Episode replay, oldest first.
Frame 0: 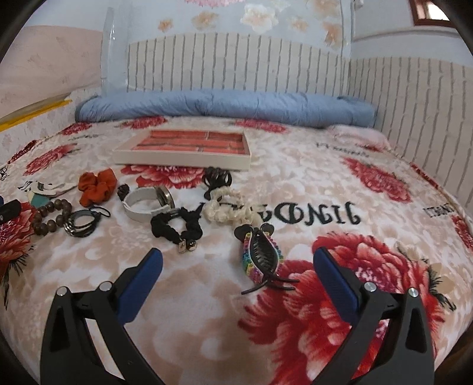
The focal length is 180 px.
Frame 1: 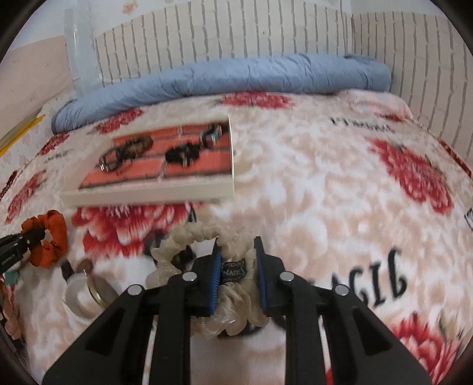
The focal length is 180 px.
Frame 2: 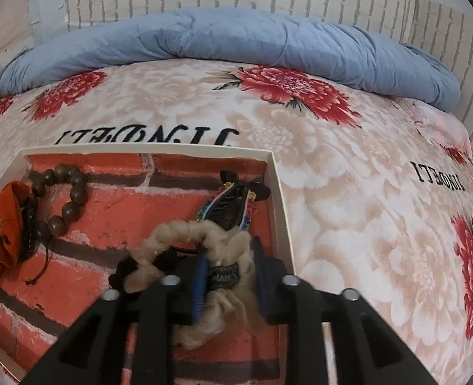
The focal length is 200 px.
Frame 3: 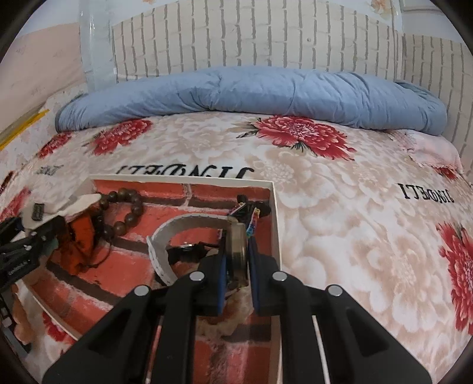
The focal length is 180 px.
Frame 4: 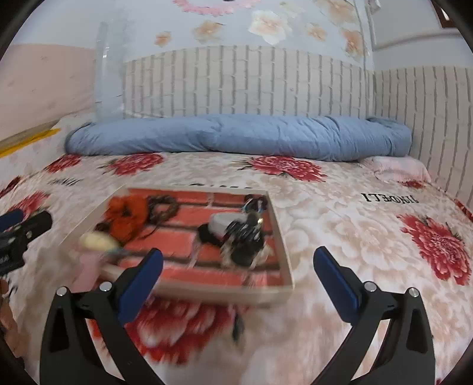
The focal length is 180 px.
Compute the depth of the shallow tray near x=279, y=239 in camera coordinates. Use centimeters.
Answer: 24.7
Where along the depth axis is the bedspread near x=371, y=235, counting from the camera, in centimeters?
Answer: 26.6
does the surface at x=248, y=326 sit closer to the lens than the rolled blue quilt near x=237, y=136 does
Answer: Yes
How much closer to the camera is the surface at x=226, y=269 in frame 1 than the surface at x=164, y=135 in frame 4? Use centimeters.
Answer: 63.2
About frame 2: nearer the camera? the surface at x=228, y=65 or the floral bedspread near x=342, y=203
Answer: floral bedspread near x=342, y=203
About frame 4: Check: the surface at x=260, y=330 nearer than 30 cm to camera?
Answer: Yes
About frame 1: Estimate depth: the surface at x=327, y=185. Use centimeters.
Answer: 24.0
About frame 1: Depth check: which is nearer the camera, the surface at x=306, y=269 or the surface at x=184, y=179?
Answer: surface at x=306, y=269
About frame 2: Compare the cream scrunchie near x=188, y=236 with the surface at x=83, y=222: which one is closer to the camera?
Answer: cream scrunchie near x=188, y=236
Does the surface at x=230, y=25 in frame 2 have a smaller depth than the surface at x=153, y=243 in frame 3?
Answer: No
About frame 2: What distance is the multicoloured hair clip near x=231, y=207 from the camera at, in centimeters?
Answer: 15.1
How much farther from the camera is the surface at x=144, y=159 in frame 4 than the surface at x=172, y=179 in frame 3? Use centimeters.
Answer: 39.7
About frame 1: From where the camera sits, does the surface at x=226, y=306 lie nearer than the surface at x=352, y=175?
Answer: Yes
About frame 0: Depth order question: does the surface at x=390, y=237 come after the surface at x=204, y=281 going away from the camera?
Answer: Yes
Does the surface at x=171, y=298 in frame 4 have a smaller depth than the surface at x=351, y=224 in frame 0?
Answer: Yes
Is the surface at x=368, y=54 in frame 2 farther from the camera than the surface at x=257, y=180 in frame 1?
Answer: Yes
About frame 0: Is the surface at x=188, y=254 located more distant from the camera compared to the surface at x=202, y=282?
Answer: Yes
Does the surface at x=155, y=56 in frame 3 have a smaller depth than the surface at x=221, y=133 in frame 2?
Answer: No
